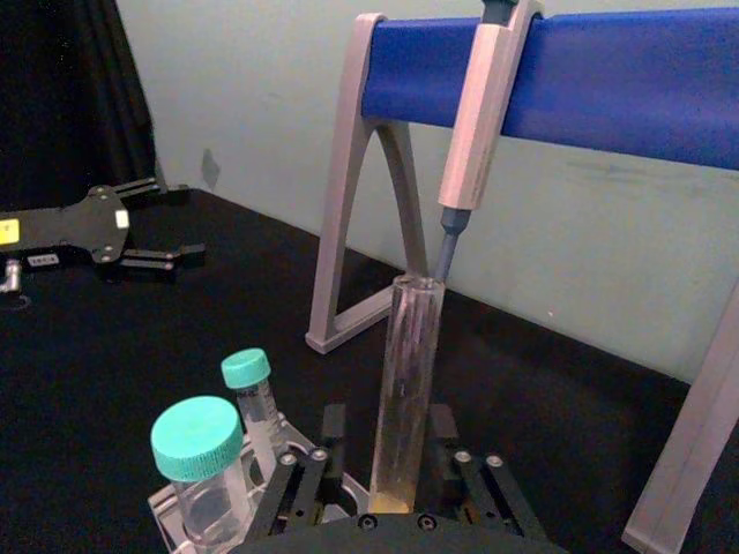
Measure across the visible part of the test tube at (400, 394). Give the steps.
Real span ≈ 1.7 cm
Endpoints: (381, 392), (428, 398)
Span in pixels = √((428 - 381)² + (398 - 392)²) = 47 px
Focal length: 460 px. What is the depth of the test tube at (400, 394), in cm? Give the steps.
Depth = focal length × real span / span in pixels = 460 × 1.7 / 47 = 16.6 cm
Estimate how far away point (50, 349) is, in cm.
42.8
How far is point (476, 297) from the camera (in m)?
0.498
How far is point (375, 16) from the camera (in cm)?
33.4
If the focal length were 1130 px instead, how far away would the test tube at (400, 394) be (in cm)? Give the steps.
Depth = focal length × real span / span in pixels = 1130 × 1.7 / 47 = 40.9 cm
